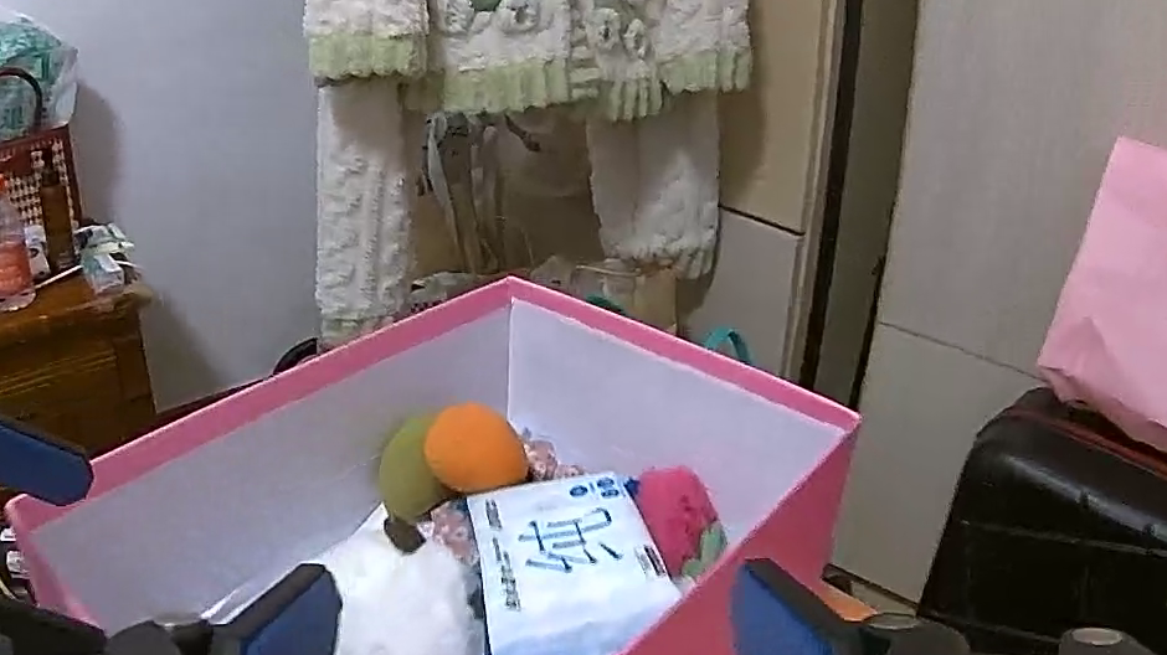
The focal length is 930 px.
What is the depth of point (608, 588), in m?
0.336
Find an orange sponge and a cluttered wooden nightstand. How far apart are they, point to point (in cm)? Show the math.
Orange sponge: at (473, 450), depth: about 40.7 cm
Cluttered wooden nightstand: at (60, 366), depth: about 106.5 cm
Offset in the image plane: about 57.1 cm
Depth offset = 106.5 - 40.7 = 65.8 cm
Straight-line distance = sqrt(offset in the image plane^2 + depth offset^2) = sqrt(57.1^2 + 65.8^2) = 87.1 cm
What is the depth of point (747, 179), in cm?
127.0
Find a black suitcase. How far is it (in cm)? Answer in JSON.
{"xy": [1074, 522], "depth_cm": 74.4}
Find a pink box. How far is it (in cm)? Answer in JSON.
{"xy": [211, 506], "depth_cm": 37.9}
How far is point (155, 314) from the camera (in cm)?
152.1
